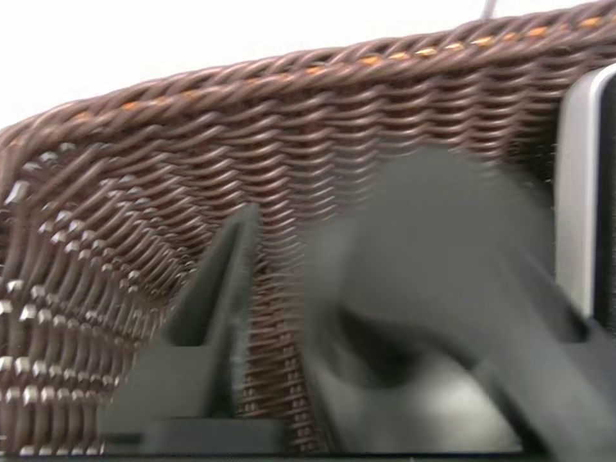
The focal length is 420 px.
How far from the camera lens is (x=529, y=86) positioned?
0.16 metres

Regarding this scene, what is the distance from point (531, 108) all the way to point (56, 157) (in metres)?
0.18

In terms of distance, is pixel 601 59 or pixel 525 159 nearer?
pixel 601 59

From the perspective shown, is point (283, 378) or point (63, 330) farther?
point (283, 378)

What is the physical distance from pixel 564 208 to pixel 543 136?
3.6cm

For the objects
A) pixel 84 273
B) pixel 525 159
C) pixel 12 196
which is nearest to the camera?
pixel 12 196

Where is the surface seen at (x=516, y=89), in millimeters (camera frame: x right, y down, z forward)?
(81, -55, 157)

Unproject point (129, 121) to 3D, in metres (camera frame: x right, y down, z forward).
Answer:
(-0.060, -0.037, 0.141)

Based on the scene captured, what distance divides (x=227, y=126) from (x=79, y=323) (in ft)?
0.28

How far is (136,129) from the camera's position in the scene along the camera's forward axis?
14.7 cm

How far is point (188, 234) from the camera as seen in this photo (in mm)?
190

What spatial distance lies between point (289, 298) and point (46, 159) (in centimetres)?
11.7

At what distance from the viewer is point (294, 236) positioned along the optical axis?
0.20m

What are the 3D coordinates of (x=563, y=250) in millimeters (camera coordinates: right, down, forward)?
(103, 8, 161)

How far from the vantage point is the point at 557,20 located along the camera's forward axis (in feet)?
0.48

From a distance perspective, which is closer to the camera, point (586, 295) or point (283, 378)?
point (586, 295)

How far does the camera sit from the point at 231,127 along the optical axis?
0.501 feet

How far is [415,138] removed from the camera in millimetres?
174

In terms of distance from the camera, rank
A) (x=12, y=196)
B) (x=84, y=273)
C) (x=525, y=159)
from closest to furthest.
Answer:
(x=12, y=196)
(x=84, y=273)
(x=525, y=159)

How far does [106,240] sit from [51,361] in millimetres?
52

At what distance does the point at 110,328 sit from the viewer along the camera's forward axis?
16.0 centimetres

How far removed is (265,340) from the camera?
0.20 meters

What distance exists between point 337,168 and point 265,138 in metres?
0.04
